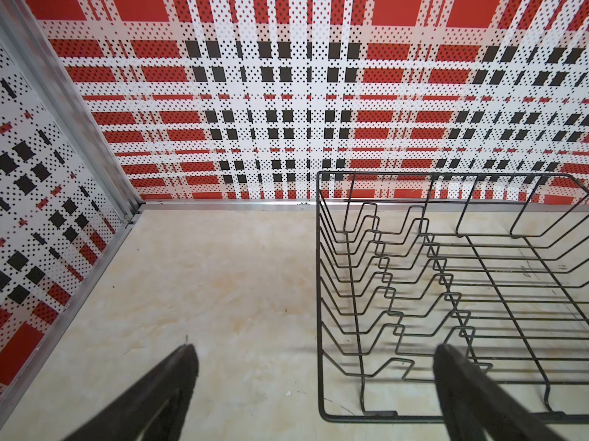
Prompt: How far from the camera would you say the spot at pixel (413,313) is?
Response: Approx. 36.9 cm

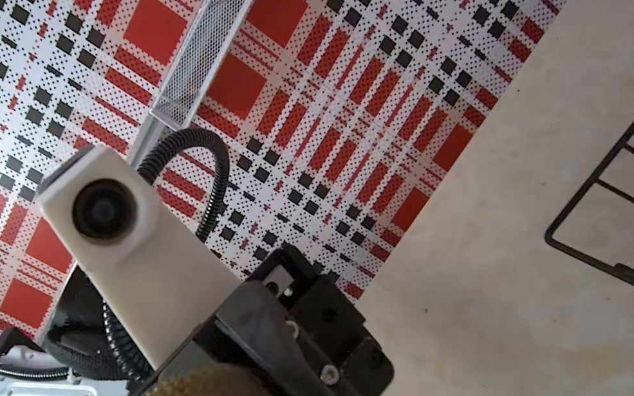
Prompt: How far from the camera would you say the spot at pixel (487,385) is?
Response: Approx. 45.3 cm

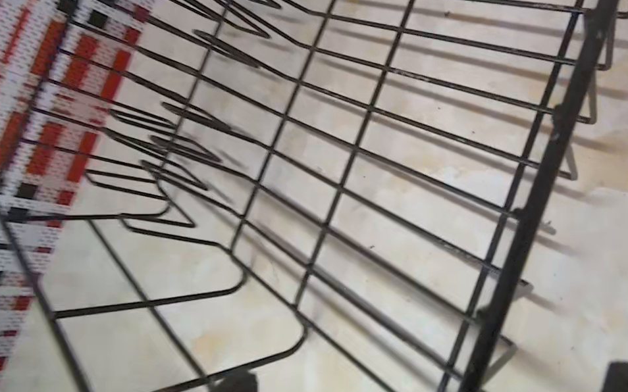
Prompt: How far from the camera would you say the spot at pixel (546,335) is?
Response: Approx. 19.7 cm

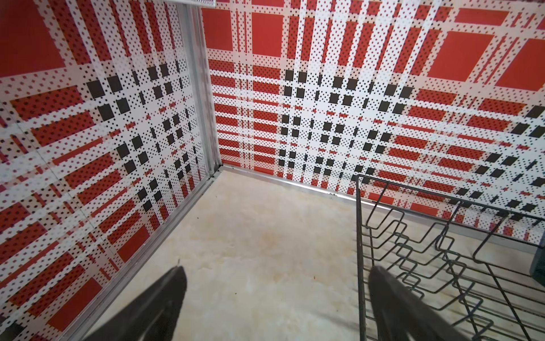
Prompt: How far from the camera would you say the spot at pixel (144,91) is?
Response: Approx. 36.3 cm

